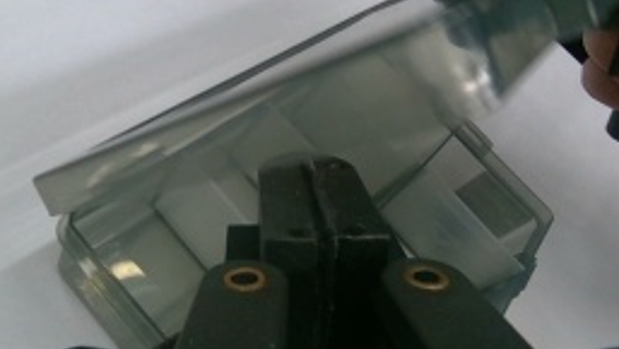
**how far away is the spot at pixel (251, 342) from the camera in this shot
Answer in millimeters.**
60 millimeters

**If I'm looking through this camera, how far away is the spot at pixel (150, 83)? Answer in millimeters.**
242 millimeters

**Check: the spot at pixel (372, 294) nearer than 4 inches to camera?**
yes

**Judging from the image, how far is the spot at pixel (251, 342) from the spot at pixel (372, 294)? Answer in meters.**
0.024 meters

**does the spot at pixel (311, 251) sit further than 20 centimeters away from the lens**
no

